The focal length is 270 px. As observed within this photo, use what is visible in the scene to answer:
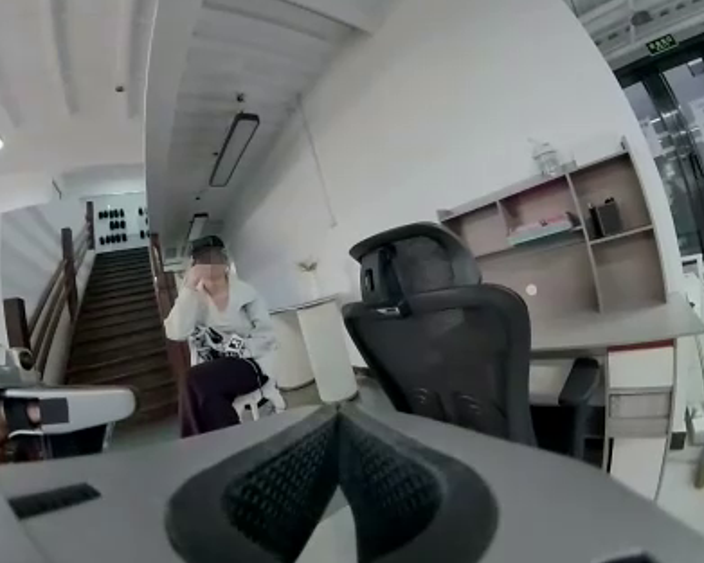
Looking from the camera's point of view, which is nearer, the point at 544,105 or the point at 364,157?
the point at 544,105

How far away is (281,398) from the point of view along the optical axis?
4.975ft

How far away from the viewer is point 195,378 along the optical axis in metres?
1.149

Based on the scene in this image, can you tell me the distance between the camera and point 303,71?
201.4cm

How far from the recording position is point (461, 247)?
51.6cm

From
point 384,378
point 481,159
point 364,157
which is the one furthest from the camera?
point 364,157

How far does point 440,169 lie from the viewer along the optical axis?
1.476 meters

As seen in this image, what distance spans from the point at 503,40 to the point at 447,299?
145.8cm

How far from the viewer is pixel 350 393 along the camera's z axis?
211.3cm

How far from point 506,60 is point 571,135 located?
1.666 feet

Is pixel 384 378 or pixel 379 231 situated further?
pixel 379 231

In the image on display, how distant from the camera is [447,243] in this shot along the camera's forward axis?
527 mm

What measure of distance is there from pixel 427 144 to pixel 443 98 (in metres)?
0.289

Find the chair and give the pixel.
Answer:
(449, 340)

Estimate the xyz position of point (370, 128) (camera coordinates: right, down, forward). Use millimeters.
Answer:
(139, -1106, 1803)

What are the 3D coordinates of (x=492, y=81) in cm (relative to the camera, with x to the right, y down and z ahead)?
(72.8, -100.7, 111.2)

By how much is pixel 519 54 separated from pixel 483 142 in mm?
488

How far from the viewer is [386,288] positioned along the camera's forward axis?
564mm
